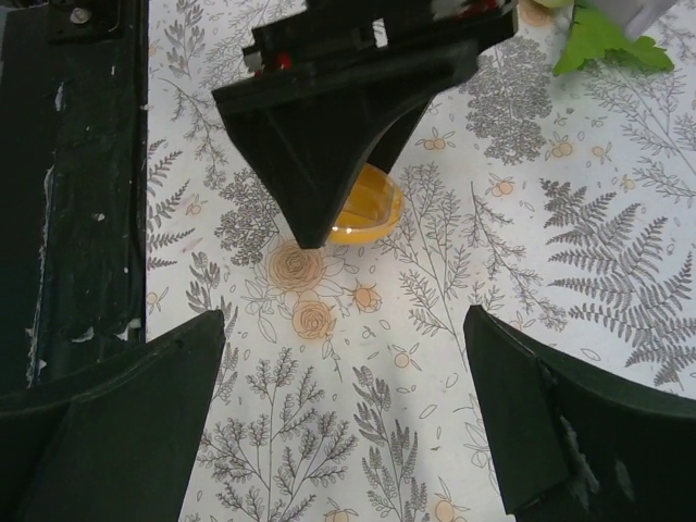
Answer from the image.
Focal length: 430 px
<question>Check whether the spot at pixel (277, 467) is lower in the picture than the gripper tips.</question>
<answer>Yes.</answer>
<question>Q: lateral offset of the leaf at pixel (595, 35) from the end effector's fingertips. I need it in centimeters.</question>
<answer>Estimate: 18.5cm right.</answer>
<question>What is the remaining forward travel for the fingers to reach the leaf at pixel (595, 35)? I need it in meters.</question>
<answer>I'd say 0.255m.</answer>
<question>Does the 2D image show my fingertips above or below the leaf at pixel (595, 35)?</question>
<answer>The fingertips appear below the leaf at pixel (595, 35) in the 2D image.</answer>
